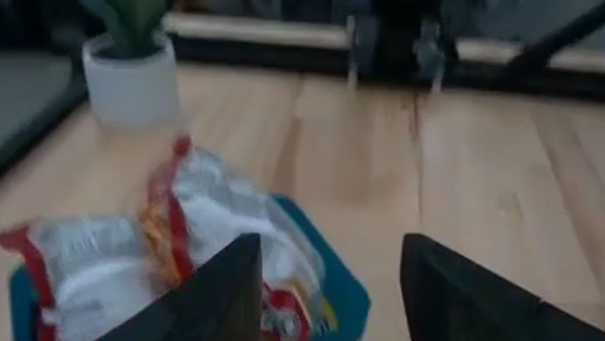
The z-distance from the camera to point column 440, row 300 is 8.6 cm.
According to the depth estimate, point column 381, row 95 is 67.2 cm from the camera.
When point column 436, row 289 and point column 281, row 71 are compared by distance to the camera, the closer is point column 436, row 289.
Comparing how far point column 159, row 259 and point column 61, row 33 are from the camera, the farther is point column 61, row 33.
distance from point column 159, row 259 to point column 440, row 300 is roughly 20.8 cm
